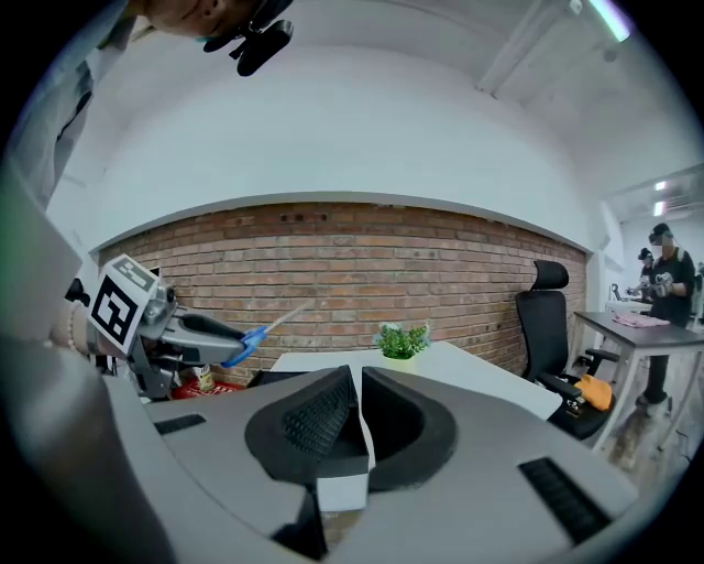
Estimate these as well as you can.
Input: Guess how far the spot at (263, 332) is from the lens. Answer in centimetres. Roughly is fine. Spell it out.
Output: Twenty-one centimetres.
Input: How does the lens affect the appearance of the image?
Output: The wide-angle lens curves straight lines and leaves the corners dark.
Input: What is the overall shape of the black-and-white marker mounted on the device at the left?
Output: The marker is square.
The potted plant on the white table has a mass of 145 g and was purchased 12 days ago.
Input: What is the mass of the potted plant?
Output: 145 g
Input: depth from camera for the surface at (403, 167)
Answer in centimetres. Roughly is fine. Spell it out.
Output: Sixty-six centimetres.
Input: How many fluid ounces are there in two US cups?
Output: 16 fluid ounces
Input: In this photo, does the surface at (265, 290) lie less than 200 centimetres from the point the shot was taken from?
Output: Yes.
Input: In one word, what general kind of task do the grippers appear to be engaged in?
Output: Manipulation
Input: The surface at (449, 176) is how far from the camera in centimetres? Roughly is fine. Spell it out.
Output: Sixty-eight centimetres.
